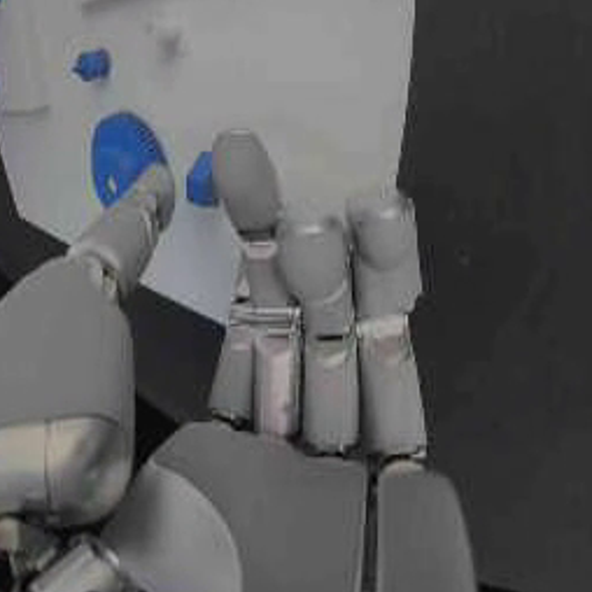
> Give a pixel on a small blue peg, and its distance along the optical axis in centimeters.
(201, 175), 12.4 cm
